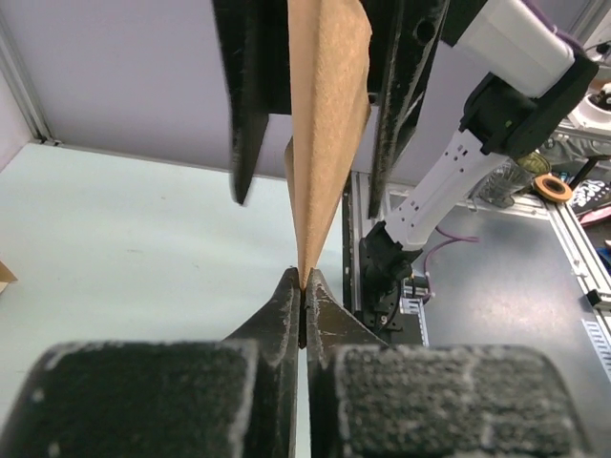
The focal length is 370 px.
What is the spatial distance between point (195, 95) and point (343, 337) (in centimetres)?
80.2

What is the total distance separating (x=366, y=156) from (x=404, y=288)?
0.337m

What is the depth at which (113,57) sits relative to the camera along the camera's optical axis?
0.725m

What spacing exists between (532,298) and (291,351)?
82.8 cm

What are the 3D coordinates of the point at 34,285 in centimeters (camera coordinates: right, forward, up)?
(-44.8, 60.3, -8.8)

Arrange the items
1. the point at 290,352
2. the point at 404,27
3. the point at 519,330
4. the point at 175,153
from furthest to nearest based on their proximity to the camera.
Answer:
1. the point at 175,153
2. the point at 519,330
3. the point at 404,27
4. the point at 290,352

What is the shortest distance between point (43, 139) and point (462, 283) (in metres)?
0.980

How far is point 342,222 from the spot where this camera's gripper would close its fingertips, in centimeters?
66.5

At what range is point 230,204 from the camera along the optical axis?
788 mm

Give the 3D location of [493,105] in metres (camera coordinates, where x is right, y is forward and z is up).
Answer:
(0.222, 0.447, 0.153)

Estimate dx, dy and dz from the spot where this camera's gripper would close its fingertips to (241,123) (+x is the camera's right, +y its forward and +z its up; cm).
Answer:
(-2.9, 2.1, 6.7)

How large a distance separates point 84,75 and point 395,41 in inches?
32.02

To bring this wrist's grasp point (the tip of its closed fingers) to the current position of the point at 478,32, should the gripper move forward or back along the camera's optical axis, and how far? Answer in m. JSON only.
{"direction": "forward", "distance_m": 0.160}

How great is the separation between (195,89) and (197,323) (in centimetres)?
47.8

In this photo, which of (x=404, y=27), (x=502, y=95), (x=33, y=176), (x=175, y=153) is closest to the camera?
(x=404, y=27)

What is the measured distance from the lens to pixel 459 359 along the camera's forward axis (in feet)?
0.111

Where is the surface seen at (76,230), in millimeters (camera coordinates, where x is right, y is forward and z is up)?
(-429, 685, 2)

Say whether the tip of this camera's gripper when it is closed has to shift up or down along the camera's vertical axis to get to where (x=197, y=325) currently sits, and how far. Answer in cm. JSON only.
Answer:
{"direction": "down", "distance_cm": 13.6}

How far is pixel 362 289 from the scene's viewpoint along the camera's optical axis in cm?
69.2

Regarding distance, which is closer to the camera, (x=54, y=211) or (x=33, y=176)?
(x=54, y=211)

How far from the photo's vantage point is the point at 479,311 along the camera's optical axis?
0.712m

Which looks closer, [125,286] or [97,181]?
[125,286]

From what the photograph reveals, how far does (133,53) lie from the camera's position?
0.718 metres

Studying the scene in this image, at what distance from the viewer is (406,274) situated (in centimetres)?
61.1

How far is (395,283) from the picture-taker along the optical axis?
26.23 inches

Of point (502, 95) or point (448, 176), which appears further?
point (448, 176)

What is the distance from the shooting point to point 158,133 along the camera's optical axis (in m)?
0.851
